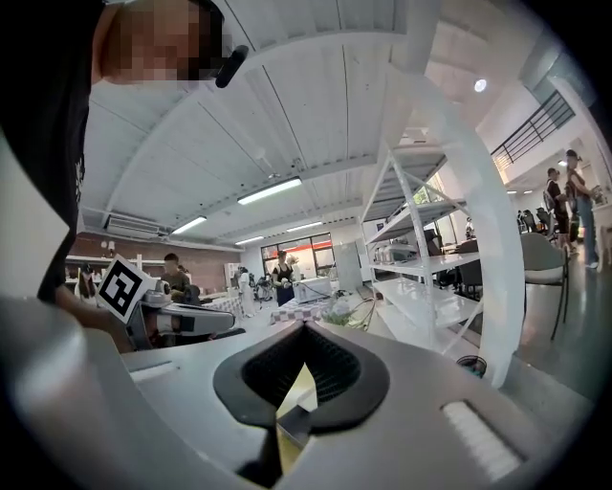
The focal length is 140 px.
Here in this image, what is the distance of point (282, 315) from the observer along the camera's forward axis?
144.7 cm

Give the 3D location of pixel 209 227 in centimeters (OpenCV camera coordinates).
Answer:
(-290.2, -66.7, 394.7)

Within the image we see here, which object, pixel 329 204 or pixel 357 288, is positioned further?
pixel 357 288

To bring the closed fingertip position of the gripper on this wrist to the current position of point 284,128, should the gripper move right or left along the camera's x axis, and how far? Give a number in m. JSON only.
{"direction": "left", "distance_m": 0.245}

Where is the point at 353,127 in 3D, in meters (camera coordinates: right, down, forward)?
(0.665, -1.655, 1.575)

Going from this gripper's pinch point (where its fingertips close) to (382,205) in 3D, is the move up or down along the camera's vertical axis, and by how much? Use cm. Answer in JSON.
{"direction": "up", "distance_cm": 66.6}

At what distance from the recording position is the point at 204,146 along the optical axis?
55.99 inches

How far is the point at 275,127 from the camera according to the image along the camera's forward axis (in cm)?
145.1

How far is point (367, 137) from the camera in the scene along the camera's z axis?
1.747m

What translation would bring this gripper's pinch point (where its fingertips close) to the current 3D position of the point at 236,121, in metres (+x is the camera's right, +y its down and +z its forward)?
(-0.659, -1.310, 0.958)

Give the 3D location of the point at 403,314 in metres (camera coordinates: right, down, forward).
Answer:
(1.563, 1.038, 1.920)

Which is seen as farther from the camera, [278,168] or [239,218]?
[239,218]

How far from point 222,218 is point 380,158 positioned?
12.783ft

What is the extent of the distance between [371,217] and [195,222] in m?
3.565

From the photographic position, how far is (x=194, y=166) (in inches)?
65.52

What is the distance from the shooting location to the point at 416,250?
1.577m

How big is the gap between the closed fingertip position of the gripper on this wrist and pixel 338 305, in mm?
496

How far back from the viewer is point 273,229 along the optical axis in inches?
179.01

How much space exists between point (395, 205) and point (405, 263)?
1053 millimetres

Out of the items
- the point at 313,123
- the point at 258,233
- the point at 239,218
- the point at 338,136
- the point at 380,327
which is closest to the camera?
the point at 313,123

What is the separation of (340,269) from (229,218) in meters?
4.005

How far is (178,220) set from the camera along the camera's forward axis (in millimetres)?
3023

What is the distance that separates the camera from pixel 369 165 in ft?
7.041

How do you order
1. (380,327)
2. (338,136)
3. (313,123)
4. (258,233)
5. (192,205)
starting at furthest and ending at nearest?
(258,233) > (192,205) > (380,327) > (338,136) > (313,123)

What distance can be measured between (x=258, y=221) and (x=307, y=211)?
1.568m

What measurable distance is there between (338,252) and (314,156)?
11.852 feet

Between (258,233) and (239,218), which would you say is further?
(258,233)
